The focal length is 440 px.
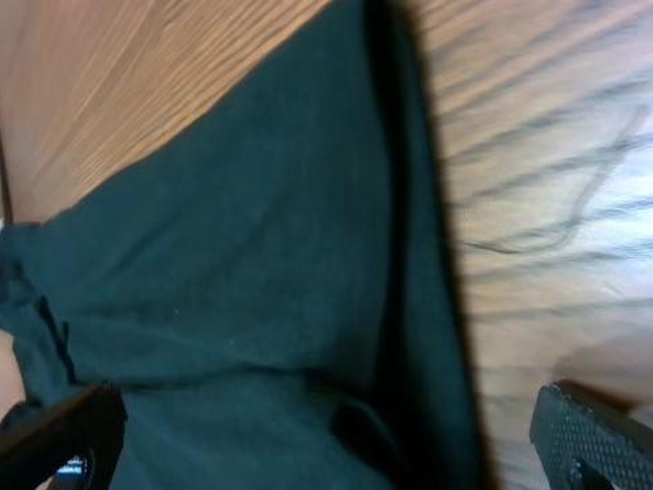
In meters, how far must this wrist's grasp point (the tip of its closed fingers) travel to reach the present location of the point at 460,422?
0.04

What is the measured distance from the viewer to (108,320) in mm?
283

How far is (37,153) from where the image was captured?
0.43m

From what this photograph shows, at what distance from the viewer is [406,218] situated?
12.0 cm

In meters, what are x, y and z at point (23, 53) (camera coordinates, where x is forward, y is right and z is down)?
(0.448, -0.310, -0.196)

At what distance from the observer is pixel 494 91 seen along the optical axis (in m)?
0.10

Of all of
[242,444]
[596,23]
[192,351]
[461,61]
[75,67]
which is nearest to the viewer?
[596,23]

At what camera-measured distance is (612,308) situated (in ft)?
0.28

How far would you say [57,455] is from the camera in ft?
0.24

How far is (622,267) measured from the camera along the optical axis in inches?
3.34

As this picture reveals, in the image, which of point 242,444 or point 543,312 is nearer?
point 543,312

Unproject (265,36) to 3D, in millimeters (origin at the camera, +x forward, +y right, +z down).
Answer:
(161, -22, -77)

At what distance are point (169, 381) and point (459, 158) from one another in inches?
7.62

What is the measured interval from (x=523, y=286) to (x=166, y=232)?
0.567ft

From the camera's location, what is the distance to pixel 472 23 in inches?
4.08

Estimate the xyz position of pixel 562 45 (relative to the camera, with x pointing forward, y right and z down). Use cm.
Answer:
(9.0, 4.9, -4.1)

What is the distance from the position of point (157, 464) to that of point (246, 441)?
0.10 metres

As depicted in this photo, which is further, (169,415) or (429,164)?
(169,415)

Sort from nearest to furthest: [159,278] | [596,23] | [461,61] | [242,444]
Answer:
[596,23]
[461,61]
[242,444]
[159,278]

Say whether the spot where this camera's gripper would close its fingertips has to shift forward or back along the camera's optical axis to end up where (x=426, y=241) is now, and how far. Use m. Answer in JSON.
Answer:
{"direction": "forward", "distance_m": 0.021}

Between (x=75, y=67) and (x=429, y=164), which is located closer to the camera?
(x=429, y=164)

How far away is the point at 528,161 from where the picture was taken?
9.6cm

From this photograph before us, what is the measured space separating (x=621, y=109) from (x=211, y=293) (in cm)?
16.2

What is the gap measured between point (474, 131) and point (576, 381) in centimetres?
6.0

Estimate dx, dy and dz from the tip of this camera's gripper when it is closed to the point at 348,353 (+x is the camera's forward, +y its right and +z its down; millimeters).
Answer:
(44, 7, 0)

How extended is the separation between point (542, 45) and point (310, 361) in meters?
0.11

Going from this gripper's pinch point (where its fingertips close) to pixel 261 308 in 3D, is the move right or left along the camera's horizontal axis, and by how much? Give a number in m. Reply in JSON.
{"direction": "left", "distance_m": 0.025}
